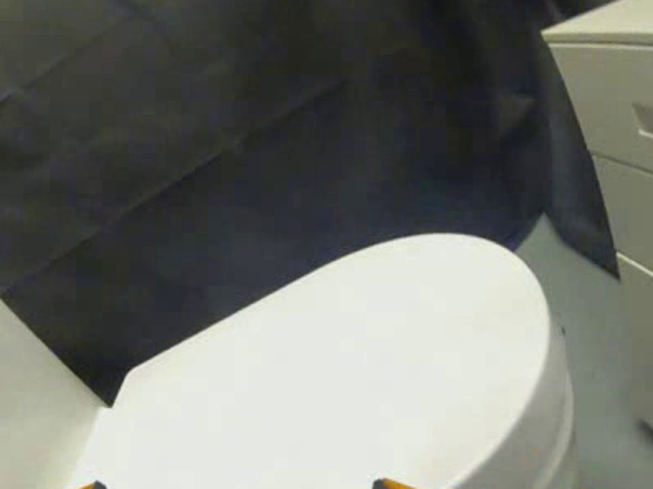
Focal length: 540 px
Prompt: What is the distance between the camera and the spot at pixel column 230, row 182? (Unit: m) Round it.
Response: About 0.99 m

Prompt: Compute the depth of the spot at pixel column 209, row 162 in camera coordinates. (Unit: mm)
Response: About 976 mm

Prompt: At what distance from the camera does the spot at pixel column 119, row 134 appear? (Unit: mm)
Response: About 938 mm

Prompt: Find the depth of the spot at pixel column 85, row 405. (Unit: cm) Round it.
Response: About 48 cm

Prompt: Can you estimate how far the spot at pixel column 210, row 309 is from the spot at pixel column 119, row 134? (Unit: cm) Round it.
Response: About 43 cm

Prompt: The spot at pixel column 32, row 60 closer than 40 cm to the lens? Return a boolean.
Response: False

